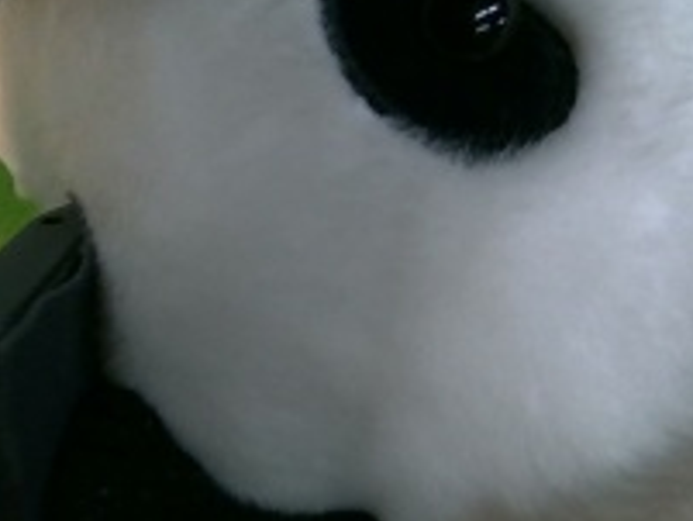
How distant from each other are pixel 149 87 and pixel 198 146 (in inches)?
0.44

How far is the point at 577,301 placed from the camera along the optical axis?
0.07m

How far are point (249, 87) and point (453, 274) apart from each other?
3.3 cm

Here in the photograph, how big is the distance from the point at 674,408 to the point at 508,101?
0.03 meters

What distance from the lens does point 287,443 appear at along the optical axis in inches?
3.07

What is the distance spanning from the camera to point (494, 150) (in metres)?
0.07

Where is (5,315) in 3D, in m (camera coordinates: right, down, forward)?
(-0.031, 0.005, 0.068)

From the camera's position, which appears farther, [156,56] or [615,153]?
[156,56]

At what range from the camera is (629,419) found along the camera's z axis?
0.07 meters

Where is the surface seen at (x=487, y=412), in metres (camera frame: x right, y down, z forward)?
(0.013, 0.014, 0.071)

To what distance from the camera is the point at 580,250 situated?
2.73 inches

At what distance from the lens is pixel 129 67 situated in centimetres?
9.2

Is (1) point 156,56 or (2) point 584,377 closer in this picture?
(2) point 584,377

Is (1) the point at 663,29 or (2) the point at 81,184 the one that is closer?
(1) the point at 663,29

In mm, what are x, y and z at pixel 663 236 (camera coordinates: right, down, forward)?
(29, -2, 69)

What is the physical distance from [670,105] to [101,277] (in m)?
0.06

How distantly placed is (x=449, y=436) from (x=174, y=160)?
0.04 m

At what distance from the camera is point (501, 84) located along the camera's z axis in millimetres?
72

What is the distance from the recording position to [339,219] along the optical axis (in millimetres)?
82

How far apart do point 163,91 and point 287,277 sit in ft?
0.09

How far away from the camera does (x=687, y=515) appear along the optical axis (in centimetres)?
7.5
